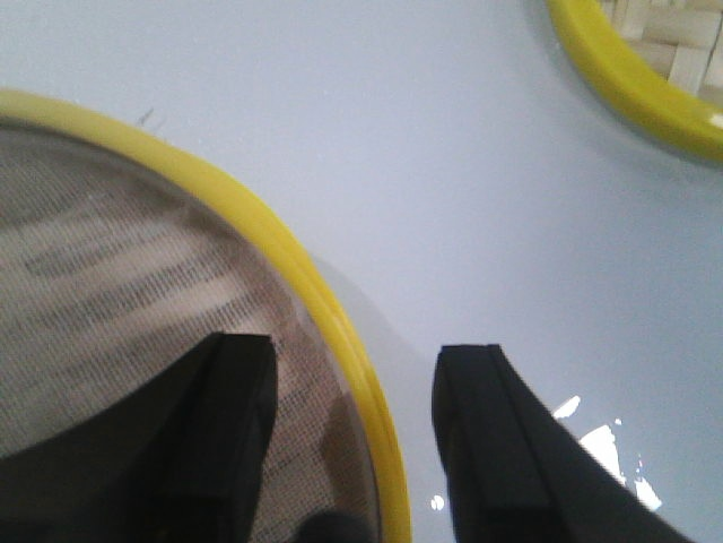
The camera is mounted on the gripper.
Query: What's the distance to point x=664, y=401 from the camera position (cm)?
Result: Somewhere near 25.0 cm.
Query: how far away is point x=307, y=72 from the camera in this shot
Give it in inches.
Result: Point x=307, y=72 sits about 11.1 in away.
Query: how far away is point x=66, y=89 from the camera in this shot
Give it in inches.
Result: Estimated at 10.9 in.
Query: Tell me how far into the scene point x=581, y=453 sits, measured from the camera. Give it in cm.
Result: Roughly 8.0 cm.
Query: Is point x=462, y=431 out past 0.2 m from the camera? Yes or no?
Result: No
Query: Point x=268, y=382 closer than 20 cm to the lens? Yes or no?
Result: Yes
